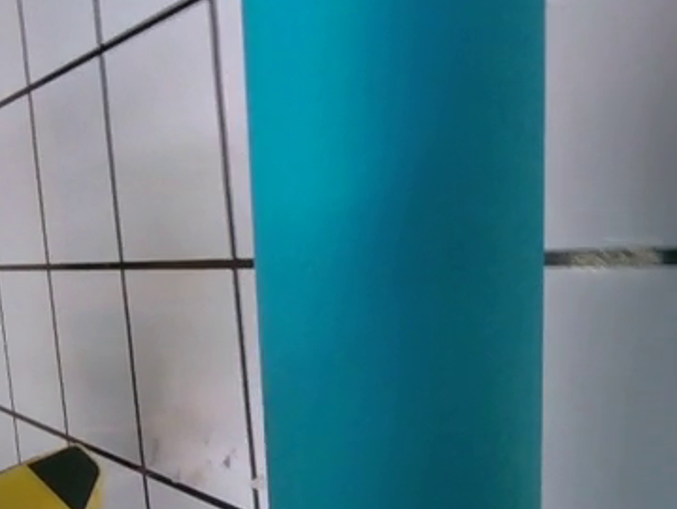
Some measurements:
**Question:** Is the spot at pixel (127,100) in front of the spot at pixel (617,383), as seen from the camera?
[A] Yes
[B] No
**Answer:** [B]

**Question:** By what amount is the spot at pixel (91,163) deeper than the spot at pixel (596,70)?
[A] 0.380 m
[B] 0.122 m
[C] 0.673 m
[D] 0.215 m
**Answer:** [D]

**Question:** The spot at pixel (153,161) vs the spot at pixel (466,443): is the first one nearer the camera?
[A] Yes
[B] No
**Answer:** [B]

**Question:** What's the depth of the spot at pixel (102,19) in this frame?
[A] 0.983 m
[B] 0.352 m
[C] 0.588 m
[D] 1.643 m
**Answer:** [B]

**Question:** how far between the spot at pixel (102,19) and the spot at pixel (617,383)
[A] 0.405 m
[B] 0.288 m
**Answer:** [B]

